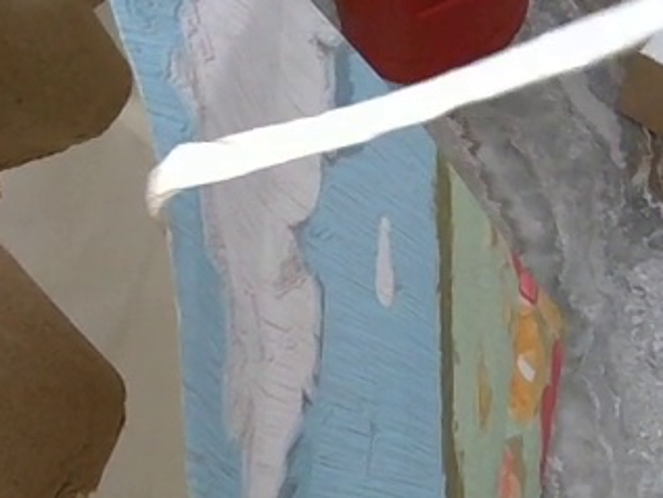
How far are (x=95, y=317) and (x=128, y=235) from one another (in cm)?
4.7

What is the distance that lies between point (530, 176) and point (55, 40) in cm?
29.6

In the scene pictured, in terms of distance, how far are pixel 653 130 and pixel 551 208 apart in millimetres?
53

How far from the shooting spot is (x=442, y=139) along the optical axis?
1.345ft

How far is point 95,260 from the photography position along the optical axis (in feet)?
1.391

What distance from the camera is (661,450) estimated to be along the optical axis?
1.116 feet

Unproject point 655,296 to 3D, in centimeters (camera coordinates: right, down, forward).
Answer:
(13.3, 2.1, 36.3)

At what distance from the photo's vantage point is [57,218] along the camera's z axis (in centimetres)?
43.8

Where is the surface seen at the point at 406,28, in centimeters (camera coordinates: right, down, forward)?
(3.1, -9.5, 37.1)

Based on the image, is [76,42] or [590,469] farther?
[590,469]

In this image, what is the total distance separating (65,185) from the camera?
17.48 inches

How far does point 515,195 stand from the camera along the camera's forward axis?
39.1 cm

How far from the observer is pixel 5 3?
114mm

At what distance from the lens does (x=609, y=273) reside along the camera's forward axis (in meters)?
0.370
